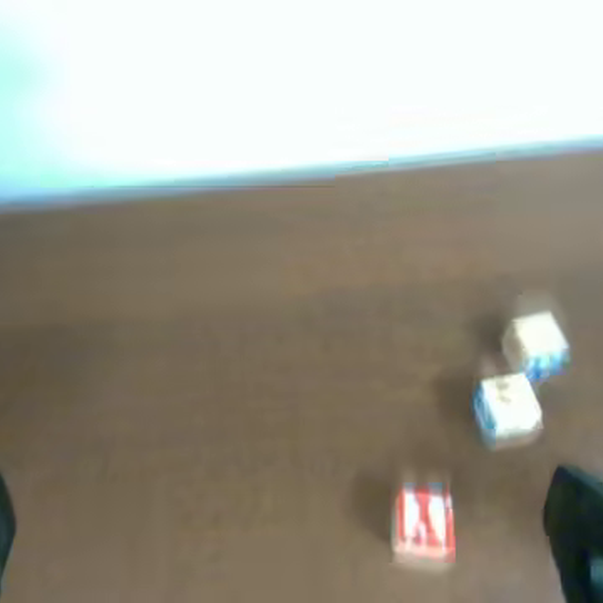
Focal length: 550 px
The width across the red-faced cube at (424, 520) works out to 1.3 inches.
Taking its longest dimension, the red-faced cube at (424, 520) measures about 1.8 inches.
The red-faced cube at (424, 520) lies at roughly 12.1 inches from the camera.
